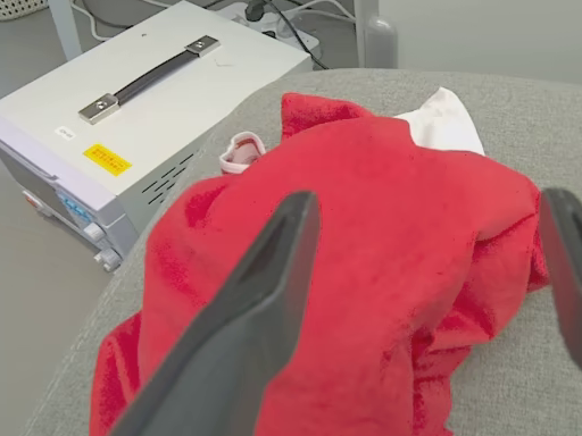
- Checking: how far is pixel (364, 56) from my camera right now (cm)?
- Maybe 62.9 centimetres.
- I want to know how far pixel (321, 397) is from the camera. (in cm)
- 15.5 centimetres.
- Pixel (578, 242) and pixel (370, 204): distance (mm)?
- About 103 millimetres apart.
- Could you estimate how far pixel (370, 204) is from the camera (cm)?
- That's 18.6 centimetres.
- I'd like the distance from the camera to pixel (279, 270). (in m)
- Somewhere near 0.090 metres.
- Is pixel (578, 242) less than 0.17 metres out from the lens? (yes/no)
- yes
